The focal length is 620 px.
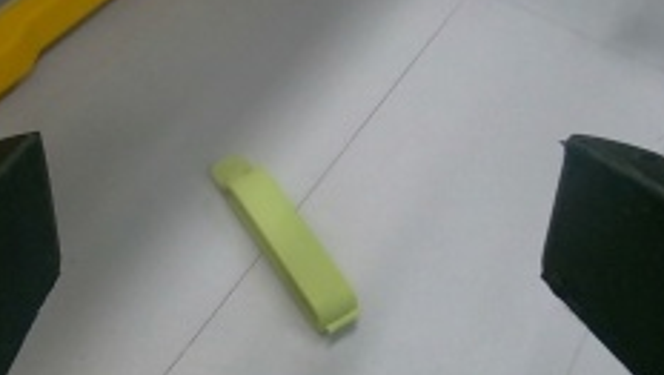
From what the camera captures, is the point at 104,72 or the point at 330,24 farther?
the point at 330,24

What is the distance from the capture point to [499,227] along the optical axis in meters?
0.207

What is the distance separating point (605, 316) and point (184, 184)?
5.50 inches

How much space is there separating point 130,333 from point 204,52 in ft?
0.371

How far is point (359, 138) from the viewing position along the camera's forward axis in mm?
220

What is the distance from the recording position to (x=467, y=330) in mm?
184

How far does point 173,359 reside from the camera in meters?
0.166

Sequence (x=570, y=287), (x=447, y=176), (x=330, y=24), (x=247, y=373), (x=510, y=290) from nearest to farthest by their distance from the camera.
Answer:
(x=570, y=287)
(x=247, y=373)
(x=510, y=290)
(x=447, y=176)
(x=330, y=24)

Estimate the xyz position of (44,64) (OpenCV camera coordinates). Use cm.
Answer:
(-10.6, -4.6, 22.1)

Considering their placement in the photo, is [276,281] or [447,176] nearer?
[276,281]

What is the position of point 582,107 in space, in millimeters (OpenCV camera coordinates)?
(91, -29, 243)

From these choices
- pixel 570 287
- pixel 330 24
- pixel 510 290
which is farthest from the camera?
pixel 330 24

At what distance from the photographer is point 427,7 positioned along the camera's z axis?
265 mm

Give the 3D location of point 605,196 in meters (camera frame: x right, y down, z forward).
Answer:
(0.038, 0.001, 0.092)

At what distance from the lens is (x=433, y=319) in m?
0.185

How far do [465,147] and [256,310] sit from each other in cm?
9.6

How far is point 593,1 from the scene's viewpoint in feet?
0.916

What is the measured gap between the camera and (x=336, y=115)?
8.85 inches

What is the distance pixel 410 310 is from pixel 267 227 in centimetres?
4.9

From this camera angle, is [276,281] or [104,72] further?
[104,72]

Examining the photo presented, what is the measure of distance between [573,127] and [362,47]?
0.271 feet

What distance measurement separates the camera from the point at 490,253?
0.201 m

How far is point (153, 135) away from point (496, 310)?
124 mm
